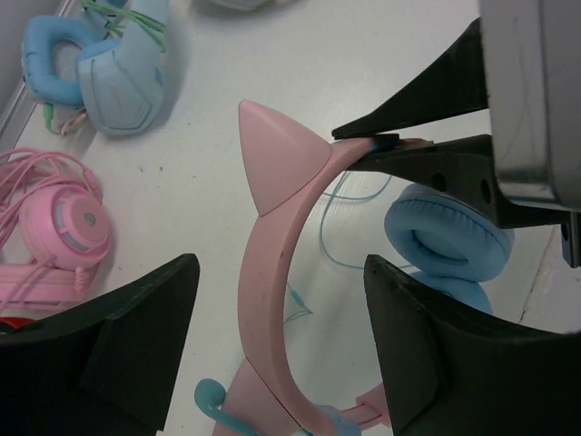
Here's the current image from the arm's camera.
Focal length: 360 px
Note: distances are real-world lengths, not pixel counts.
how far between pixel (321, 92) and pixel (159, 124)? Close to 22.2 centimeters.
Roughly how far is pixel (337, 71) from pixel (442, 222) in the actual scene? 34.0 centimeters or so.
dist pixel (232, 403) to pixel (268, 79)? Roughly 40.8 centimeters.
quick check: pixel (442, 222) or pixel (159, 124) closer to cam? Pixel (442, 222), I think.
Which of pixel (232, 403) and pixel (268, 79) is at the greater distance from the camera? Pixel (268, 79) is more distant.
